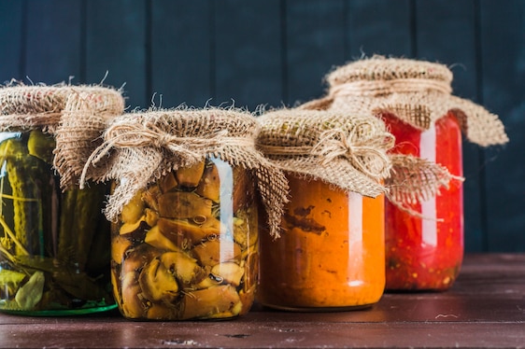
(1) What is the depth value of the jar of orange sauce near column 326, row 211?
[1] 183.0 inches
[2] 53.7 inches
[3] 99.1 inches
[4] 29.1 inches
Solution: 4
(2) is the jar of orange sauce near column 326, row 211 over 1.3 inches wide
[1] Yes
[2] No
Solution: 1
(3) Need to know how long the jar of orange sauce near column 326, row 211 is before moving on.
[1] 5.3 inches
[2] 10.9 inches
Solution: 1
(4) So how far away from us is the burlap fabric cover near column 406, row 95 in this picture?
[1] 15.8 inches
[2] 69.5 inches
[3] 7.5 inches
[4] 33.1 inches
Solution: 4
